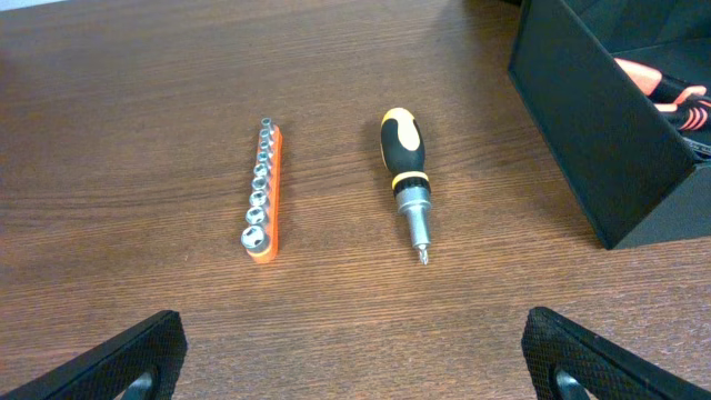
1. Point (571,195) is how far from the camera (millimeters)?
Its depth is about 240 millimeters.
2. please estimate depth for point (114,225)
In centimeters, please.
Point (114,225) sits about 27.5 centimeters away.
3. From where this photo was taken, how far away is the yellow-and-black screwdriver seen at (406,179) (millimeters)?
The yellow-and-black screwdriver seen at (406,179) sits about 236 millimeters away.
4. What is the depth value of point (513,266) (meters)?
Somewhere near 0.218 meters.
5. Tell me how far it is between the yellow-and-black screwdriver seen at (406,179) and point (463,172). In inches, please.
approx 2.1 inches
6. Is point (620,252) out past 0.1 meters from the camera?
Yes.
